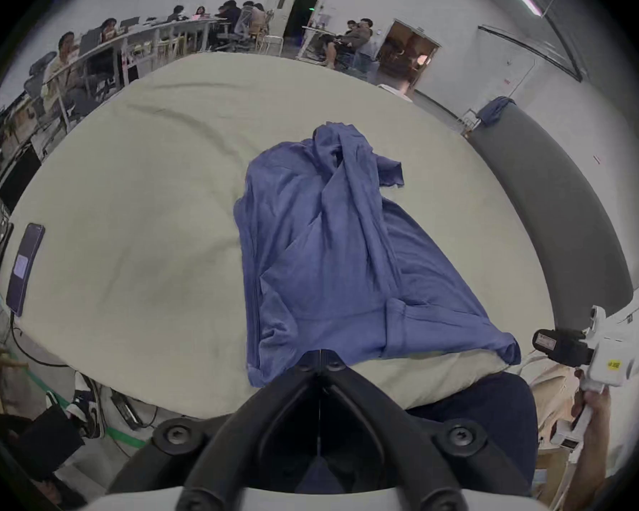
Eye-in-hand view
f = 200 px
Compute the depth of pixel column 420, row 232 in camera coordinates. -> 0.338m.
Please report the distance between the lens and pixel column 161, row 225. -> 0.214m.
Pixel column 438, row 268: more than 0.4m from the lens or not? Write 1 for yes and 0 for no. -> 0
